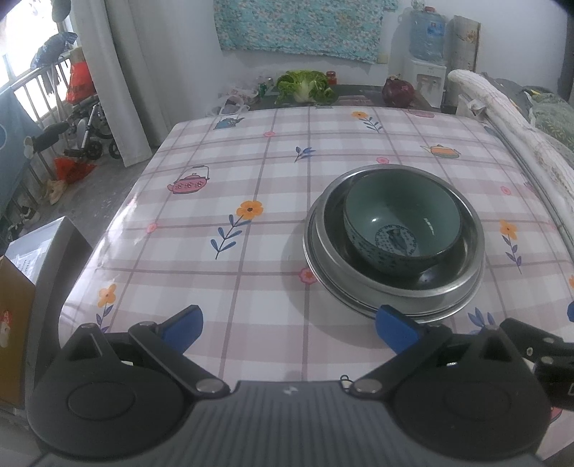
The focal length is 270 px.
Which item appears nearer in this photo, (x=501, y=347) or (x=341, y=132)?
(x=501, y=347)

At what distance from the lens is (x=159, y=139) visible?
1512mm

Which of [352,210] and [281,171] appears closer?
[352,210]

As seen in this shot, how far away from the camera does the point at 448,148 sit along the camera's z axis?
16.57 inches

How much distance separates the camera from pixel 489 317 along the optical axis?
0.219m

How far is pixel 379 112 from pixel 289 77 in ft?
1.033

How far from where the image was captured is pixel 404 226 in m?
0.280

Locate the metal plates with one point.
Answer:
(391, 302)

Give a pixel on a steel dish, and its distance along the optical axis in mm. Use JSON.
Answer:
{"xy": [470, 252], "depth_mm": 212}

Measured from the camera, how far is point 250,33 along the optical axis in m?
1.574

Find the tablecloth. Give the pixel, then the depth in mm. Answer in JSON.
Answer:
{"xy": [251, 172], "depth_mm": 408}

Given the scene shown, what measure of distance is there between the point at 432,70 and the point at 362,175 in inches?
74.76

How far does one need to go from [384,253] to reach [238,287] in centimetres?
15.5

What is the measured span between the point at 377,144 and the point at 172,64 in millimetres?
1622

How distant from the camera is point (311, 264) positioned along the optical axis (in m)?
0.245

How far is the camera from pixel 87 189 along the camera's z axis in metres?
1.434

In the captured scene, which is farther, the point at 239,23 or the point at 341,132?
the point at 239,23

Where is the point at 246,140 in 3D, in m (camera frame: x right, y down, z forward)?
(-0.084, -0.202, 0.484)

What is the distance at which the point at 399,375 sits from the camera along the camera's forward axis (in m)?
0.063

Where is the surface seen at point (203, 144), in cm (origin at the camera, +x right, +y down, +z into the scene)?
(-17.6, -20.4, 49.6)
